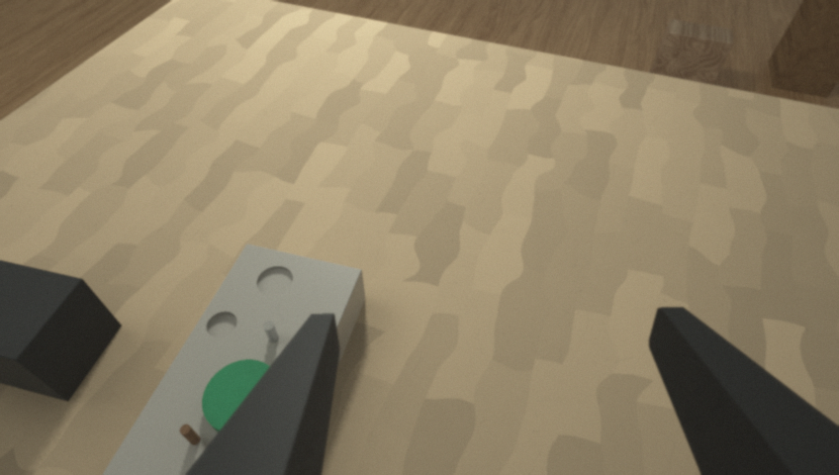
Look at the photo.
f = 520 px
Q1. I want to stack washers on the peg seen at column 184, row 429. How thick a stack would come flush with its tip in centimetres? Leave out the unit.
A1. 1.8

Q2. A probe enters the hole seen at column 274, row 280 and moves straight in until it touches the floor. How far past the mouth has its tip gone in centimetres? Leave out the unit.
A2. 0.4

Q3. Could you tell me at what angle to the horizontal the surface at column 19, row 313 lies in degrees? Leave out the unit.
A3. 0

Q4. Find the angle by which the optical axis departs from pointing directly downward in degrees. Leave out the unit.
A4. 40

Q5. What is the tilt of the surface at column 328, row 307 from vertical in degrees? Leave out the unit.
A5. 90

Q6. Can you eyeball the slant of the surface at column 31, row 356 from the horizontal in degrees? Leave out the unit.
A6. 90

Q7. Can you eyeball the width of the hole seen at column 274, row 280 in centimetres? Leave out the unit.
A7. 2.6

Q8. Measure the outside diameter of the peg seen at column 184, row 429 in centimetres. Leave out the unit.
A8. 0.6

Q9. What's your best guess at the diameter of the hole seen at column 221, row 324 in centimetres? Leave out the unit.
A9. 2.1

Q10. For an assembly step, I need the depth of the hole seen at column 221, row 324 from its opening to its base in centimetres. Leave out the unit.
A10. 0.5

